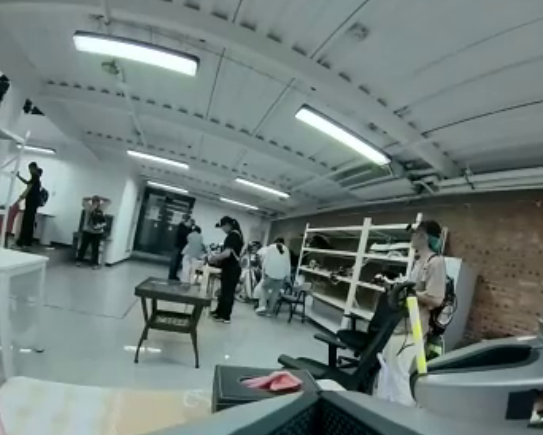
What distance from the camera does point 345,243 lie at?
14.342 ft

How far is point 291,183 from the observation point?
5076 millimetres

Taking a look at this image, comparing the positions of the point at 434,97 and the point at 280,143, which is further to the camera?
the point at 280,143

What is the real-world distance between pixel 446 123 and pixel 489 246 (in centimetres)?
152.5

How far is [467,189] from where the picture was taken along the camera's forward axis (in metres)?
2.451

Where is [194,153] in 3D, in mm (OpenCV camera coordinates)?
(-1594, -1356, 5107)

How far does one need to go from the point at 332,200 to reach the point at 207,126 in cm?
283.5

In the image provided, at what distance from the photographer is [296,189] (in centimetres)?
510.8

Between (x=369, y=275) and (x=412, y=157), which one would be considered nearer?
(x=412, y=157)

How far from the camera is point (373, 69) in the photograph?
6.487 ft

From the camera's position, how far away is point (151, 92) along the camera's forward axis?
3.206 m

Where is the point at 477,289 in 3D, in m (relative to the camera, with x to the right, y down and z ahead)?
(2.400, 0.736, 2.116)

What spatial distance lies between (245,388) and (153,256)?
6201 millimetres

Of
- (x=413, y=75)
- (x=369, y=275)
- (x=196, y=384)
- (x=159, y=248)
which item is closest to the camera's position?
(x=196, y=384)

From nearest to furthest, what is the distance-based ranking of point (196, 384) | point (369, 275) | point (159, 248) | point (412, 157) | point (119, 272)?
point (196, 384)
point (412, 157)
point (369, 275)
point (119, 272)
point (159, 248)

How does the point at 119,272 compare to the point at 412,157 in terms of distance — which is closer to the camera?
the point at 412,157

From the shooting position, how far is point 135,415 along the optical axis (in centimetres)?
31.7

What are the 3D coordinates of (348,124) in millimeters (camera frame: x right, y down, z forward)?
(923, -1196, 2946)

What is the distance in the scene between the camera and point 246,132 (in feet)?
12.810

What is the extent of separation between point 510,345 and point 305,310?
4751mm

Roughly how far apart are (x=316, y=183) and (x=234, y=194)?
1862mm

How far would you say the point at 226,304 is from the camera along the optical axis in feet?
11.023

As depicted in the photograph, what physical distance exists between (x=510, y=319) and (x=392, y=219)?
2.406 metres
